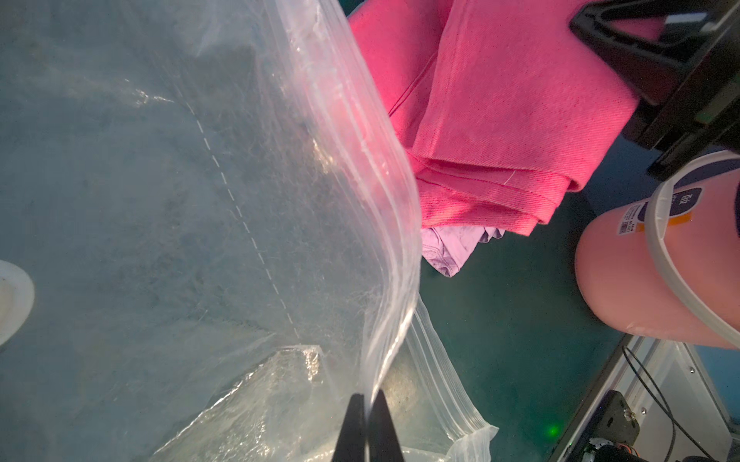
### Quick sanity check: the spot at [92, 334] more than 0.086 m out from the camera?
Yes.

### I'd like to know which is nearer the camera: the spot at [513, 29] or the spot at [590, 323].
The spot at [513, 29].

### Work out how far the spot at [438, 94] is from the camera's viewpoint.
Roughly 0.222 m.

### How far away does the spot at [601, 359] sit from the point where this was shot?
Roughly 0.378 m.

